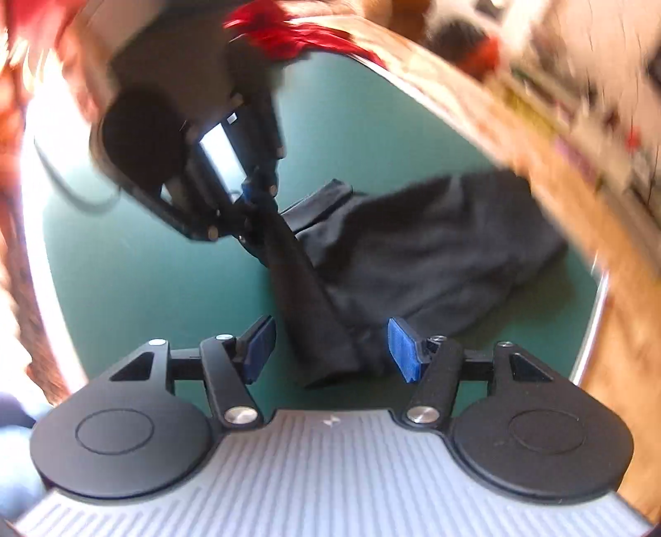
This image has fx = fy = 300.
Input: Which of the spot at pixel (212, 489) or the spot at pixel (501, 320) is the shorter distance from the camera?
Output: the spot at pixel (212, 489)
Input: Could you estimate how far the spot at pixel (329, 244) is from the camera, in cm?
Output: 24.7 centimetres
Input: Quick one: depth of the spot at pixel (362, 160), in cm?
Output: 32.7 centimetres
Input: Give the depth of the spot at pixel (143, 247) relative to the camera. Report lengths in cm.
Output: 23.5 centimetres
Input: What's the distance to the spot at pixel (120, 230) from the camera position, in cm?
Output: 23.8 centimetres
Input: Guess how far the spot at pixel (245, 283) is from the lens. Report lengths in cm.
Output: 23.4 centimetres
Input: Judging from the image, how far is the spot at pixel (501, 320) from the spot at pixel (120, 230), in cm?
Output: 37.5 centimetres
